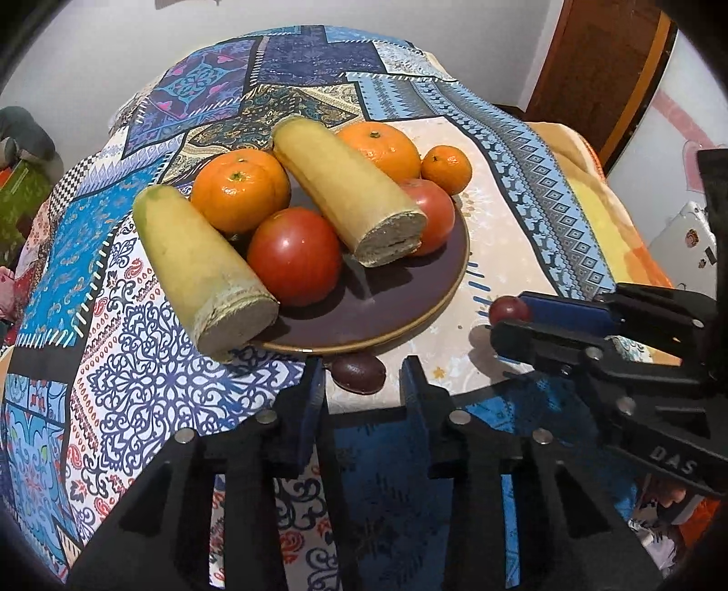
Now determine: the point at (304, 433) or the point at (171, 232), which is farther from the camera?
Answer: The point at (171, 232)
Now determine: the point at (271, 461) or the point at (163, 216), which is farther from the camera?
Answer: The point at (163, 216)
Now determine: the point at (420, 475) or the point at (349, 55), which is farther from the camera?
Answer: The point at (349, 55)
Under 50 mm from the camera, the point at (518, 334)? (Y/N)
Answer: N
